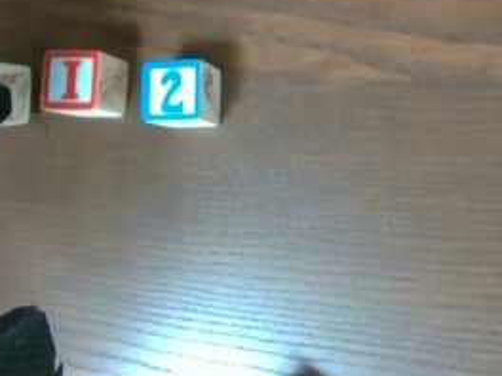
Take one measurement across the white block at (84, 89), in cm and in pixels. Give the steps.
Physical size: about 3.3 cm
Opposite edges: (84, 50), (84, 116)
Apparent size = 116 - 50 = 66 px
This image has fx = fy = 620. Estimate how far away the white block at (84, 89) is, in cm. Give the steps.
Distance = focal length * physical size / apparent size = 620 * 3.3 / 66 = 31.0 cm
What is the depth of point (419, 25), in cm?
31.2
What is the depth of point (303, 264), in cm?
30.9
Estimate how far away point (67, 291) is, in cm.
32.4
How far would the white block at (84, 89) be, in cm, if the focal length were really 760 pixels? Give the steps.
Distance = focal length * physical size / apparent size = 760 * 3.3 / 66 = 38.0 cm
